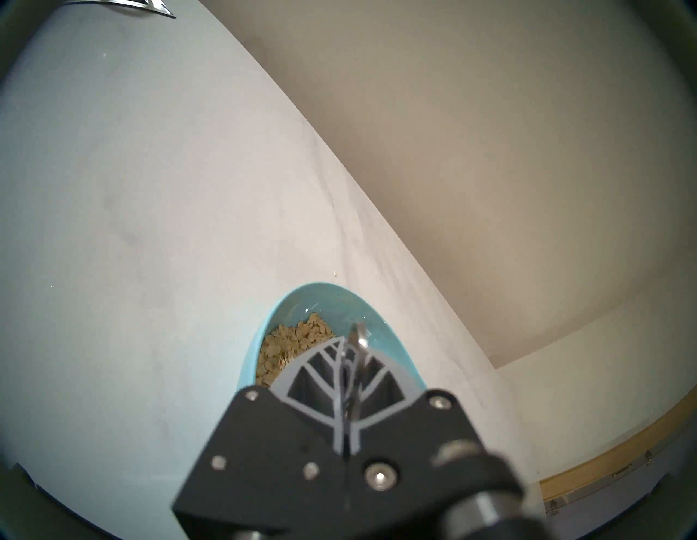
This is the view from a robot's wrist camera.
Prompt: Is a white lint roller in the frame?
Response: No

